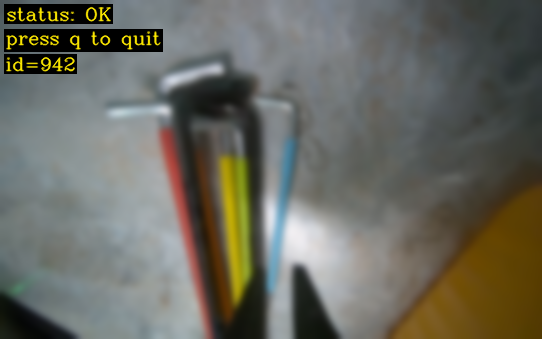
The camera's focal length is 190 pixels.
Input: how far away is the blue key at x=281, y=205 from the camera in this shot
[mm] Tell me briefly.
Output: I'd say 131 millimeters.
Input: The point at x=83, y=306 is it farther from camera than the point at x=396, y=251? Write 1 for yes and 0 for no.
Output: 1
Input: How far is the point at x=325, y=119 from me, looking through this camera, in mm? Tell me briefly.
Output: That's 119 millimeters.
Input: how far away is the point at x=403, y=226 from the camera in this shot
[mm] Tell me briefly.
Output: Looks like 123 millimeters.
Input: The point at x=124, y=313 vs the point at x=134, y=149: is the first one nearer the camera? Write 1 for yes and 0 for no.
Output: 0
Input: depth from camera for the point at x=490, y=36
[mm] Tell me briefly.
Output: Estimated at 100 millimeters.
